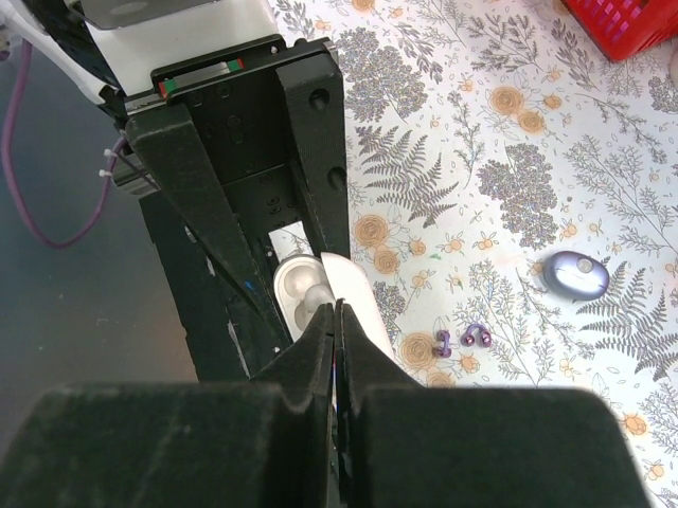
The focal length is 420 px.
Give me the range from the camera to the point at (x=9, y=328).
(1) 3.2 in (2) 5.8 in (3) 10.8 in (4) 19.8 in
4
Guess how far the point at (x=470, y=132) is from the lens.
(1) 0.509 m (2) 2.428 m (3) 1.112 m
1
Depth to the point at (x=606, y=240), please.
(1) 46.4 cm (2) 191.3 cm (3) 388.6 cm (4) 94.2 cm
1
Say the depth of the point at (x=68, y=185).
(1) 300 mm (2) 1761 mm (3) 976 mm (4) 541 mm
4
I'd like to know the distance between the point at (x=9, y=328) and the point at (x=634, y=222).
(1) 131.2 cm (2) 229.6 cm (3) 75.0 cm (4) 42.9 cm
3
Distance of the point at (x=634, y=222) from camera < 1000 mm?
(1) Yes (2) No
1
